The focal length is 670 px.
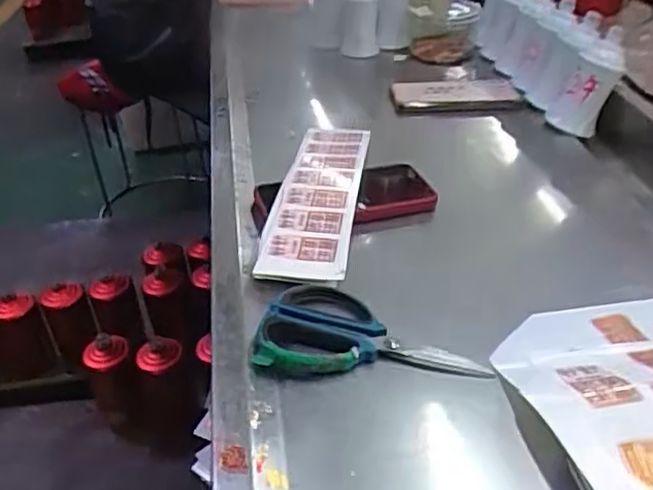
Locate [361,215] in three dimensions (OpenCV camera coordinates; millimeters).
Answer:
(33, -28, 638)

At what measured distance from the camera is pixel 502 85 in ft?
3.04

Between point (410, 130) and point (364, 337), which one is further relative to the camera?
point (410, 130)

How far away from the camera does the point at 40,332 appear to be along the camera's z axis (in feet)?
4.22

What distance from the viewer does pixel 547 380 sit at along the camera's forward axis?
0.44 m

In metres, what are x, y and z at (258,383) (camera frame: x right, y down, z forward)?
(-0.047, 0.096, 0.458)

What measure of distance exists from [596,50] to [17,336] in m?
1.13

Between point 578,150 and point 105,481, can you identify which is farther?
point 105,481

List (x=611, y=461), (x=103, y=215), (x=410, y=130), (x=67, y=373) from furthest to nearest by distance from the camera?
(x=103, y=215) > (x=67, y=373) > (x=410, y=130) > (x=611, y=461)

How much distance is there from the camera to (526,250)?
4.067 feet

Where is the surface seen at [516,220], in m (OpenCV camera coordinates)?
(0.338, -0.044, 1.197)

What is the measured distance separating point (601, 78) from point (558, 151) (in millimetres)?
123

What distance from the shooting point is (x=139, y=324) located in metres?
1.27

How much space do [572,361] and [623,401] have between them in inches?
2.24

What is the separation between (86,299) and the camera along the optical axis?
4.170ft

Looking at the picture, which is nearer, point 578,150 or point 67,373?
point 578,150

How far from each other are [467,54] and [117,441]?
896mm

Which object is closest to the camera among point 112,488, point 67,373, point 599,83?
point 599,83

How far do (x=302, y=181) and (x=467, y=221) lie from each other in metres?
0.61

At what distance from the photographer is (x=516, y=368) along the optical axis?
1.489ft

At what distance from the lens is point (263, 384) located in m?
0.46

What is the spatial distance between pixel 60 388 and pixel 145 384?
226 mm

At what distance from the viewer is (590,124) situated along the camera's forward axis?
811mm
